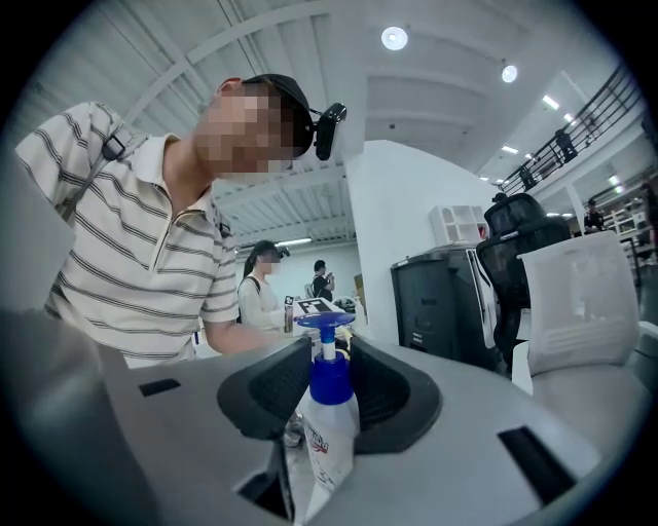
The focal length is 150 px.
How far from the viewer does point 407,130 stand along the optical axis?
372.9cm

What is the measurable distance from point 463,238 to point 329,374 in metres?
2.703

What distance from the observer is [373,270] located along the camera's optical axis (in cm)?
143.7

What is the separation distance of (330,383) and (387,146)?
139.83 inches

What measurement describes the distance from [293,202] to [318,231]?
1516mm

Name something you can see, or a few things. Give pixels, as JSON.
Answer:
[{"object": "bottle", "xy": [327, 425]}]

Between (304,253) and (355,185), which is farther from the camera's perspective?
(304,253)

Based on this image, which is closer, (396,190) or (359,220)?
(359,220)

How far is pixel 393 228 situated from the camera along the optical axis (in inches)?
86.46

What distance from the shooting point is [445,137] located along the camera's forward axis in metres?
3.607

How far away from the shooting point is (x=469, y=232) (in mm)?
1892

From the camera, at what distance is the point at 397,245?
7.071ft

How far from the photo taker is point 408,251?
2.137 m

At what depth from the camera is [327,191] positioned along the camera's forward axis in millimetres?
2672

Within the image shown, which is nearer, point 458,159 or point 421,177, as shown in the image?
point 421,177

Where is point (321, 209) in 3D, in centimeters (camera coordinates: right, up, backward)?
(-18.5, 115.6, -326.9)

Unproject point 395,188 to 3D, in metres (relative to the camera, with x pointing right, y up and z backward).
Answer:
(1.067, 1.211, -2.309)

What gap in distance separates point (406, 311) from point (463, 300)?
0.458m
